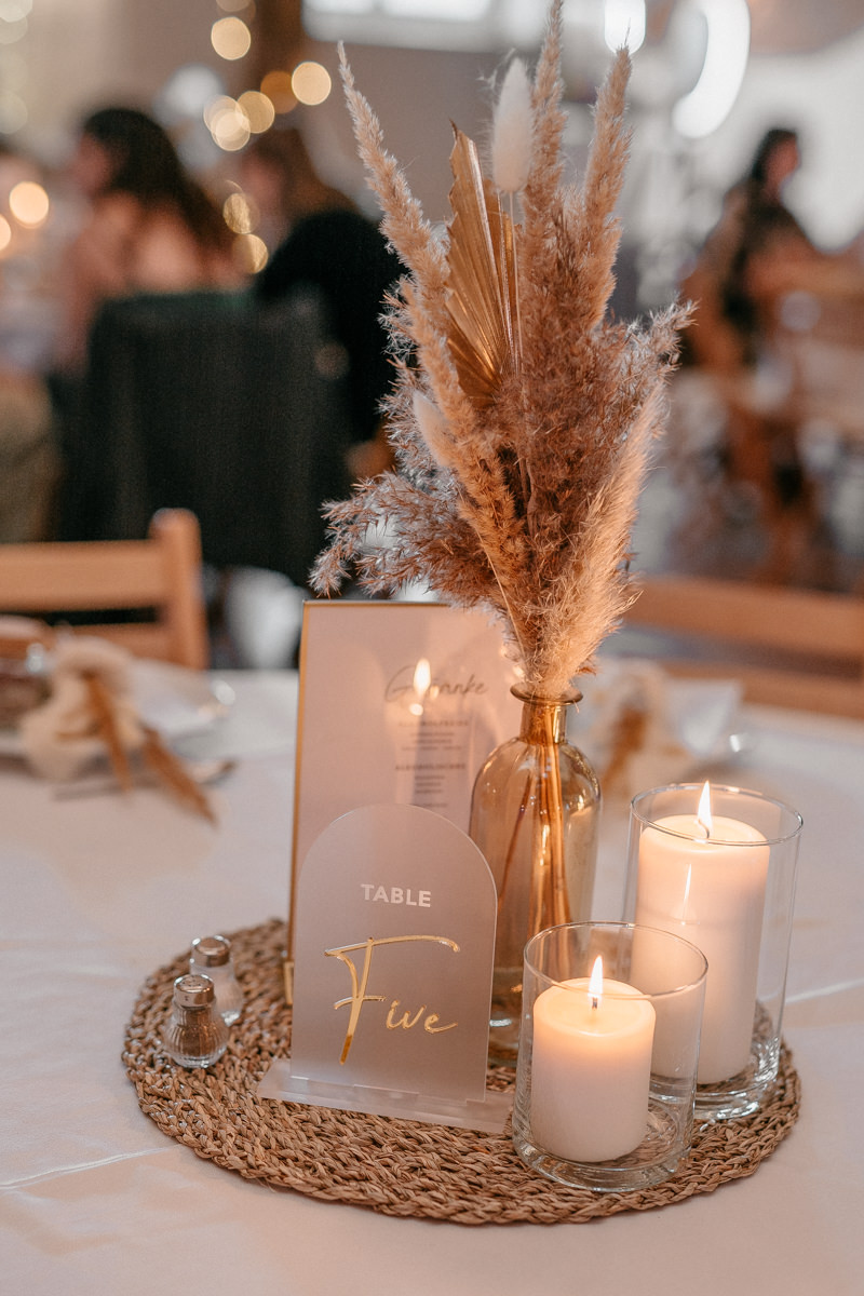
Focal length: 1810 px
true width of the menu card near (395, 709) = 13 cm
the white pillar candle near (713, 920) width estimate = 7 cm
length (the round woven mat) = 33 cm
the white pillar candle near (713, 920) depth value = 97 cm
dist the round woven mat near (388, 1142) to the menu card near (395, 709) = 26 cm
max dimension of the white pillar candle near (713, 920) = 14 cm
